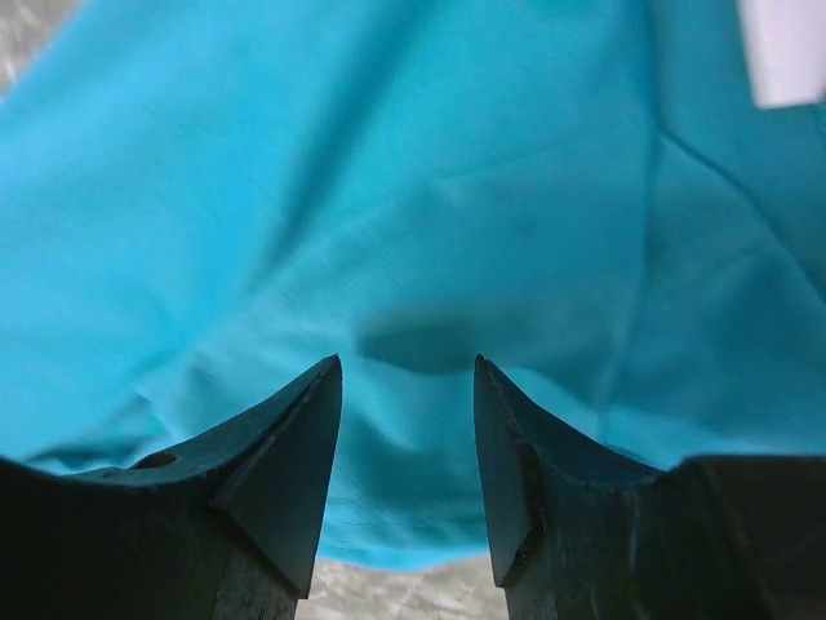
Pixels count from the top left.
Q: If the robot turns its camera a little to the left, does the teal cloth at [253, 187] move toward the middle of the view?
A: Yes.
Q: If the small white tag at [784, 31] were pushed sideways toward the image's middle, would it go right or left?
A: Left.
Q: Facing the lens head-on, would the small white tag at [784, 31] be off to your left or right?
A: Left.
